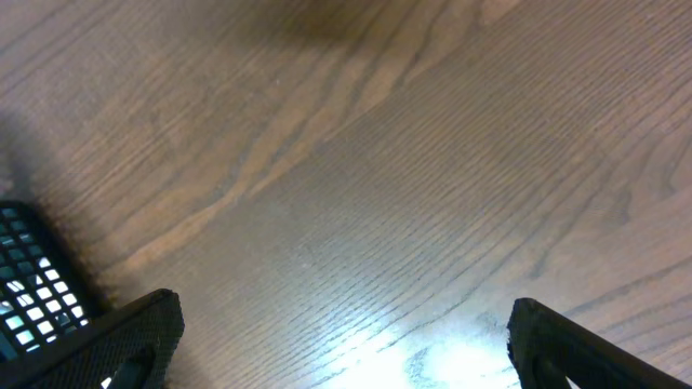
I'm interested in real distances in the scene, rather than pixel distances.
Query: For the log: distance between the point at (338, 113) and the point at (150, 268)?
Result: 20cm
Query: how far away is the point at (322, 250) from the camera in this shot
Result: 28cm
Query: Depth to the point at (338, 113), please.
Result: 27cm
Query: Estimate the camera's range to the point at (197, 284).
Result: 29cm
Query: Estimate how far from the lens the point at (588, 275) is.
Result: 26cm
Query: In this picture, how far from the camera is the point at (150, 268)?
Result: 30cm
